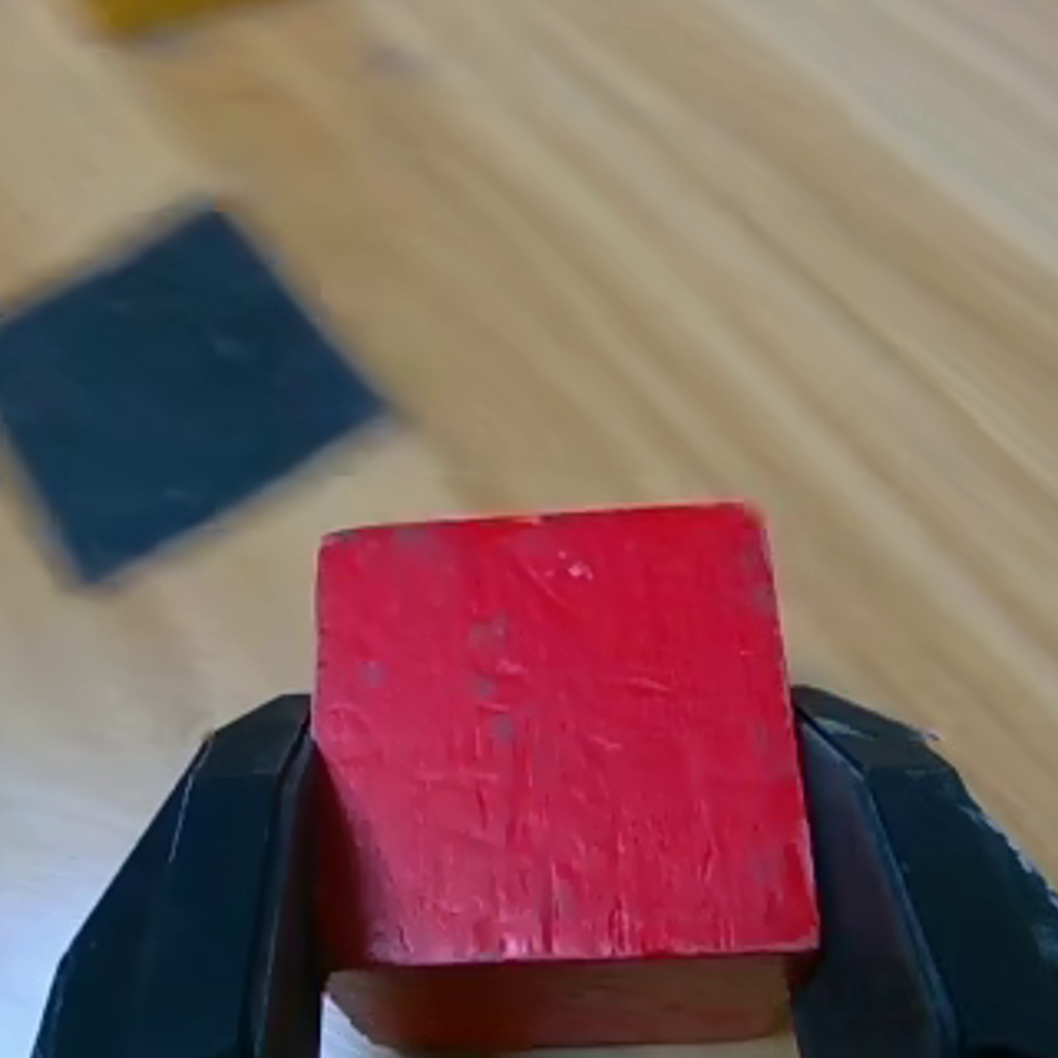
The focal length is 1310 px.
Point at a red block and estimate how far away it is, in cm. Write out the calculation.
Location: (563, 838)
Endpoints: (324, 786), (799, 769)
Size in the image = √((799 − 324)² + (786 − 769)²) = 475 px
True size ≈ 3.9 cm
Depth = focal length × true size / size in the image = 1310 × 3.9 / 475 = 10.8 cm
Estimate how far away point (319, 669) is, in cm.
11.4
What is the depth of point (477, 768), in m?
0.107
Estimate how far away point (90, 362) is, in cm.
18.6
